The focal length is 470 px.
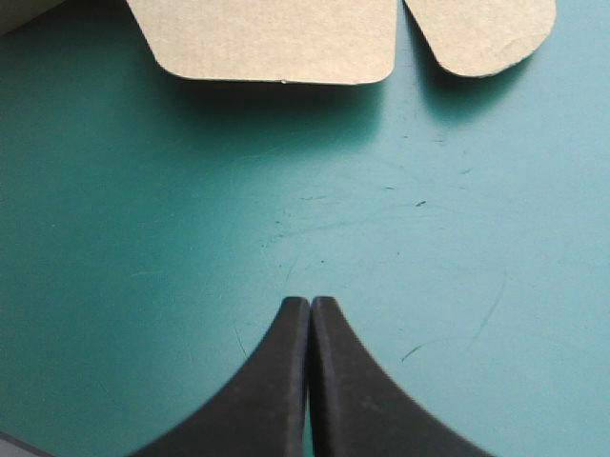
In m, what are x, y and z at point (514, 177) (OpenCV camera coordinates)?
(0.116, -0.016, 0.263)

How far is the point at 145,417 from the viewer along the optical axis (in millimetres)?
226

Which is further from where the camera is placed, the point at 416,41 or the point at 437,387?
the point at 416,41

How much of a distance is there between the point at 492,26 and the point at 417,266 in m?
0.157

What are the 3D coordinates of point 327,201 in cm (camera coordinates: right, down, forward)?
(1.3, -0.3, 26.1)

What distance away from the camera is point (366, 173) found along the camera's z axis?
26.7 centimetres

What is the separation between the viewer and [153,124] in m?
0.282

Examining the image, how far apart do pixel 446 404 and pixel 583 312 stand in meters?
0.083

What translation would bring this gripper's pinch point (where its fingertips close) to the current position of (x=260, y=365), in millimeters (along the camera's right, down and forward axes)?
(-9, -3, -37)

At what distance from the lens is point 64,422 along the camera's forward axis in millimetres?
226

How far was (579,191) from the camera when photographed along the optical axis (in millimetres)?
259

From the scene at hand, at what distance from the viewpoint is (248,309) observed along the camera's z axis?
0.794 ft

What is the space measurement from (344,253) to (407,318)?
0.149 ft

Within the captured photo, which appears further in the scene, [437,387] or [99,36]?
[99,36]

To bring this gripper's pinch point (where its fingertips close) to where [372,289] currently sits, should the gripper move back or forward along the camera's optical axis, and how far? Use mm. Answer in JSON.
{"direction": "forward", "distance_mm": 121}

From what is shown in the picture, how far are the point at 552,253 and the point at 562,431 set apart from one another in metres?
0.085

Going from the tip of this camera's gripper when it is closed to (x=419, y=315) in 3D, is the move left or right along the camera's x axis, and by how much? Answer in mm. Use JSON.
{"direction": "right", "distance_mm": 57}

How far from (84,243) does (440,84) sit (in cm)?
22.4

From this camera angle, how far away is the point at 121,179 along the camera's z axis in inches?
10.64

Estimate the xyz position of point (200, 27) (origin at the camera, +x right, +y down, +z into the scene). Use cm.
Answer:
(-5.6, -9.8, 25.8)

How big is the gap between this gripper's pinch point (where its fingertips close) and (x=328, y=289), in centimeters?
12.3

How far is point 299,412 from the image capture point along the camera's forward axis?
0.072m

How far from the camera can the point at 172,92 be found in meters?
0.290

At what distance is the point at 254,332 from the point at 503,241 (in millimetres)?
139
